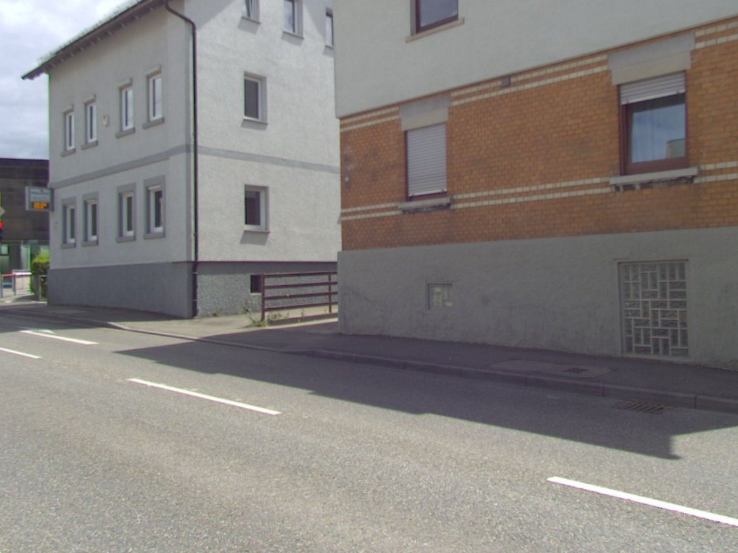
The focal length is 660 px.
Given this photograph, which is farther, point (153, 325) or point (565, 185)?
point (153, 325)

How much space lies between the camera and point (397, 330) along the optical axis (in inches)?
482

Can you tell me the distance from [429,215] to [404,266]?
104cm

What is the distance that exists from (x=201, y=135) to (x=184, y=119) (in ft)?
2.05

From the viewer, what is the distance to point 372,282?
12.7 m

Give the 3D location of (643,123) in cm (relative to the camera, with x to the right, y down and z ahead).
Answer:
(404, -219, 959)

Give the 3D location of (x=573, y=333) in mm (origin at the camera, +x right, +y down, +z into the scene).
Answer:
(3062, 823, 9872)

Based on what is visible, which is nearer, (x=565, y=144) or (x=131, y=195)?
(x=565, y=144)

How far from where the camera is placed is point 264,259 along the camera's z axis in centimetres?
1894

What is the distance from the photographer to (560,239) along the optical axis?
32.7 ft

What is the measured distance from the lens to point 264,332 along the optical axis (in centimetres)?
1393

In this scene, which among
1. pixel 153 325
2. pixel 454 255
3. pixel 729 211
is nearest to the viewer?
pixel 729 211

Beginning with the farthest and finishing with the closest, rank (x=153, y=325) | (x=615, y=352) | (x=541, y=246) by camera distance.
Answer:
(x=153, y=325) > (x=541, y=246) > (x=615, y=352)

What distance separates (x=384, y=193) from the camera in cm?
1253

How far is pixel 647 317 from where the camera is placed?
30.3 ft

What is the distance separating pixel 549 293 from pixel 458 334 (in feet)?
6.06

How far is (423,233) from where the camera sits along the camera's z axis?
1191 cm

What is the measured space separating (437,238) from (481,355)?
2.66 metres

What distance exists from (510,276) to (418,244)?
199cm

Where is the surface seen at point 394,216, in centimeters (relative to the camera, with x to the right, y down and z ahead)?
(48, -110, 1236)

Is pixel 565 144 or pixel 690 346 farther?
pixel 565 144

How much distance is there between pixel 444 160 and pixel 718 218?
4609 millimetres

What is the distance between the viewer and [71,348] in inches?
466
